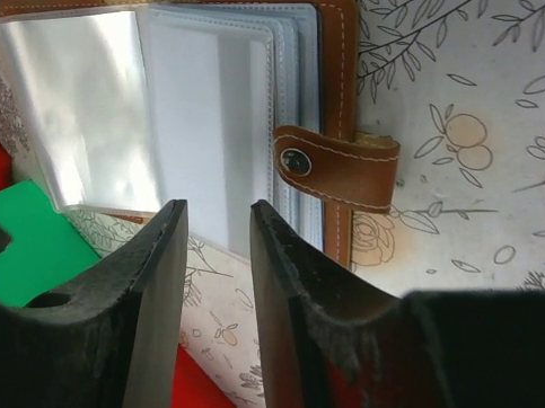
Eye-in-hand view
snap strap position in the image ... (331, 168)
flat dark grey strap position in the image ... No flat dark grey strap in this image
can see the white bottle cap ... False
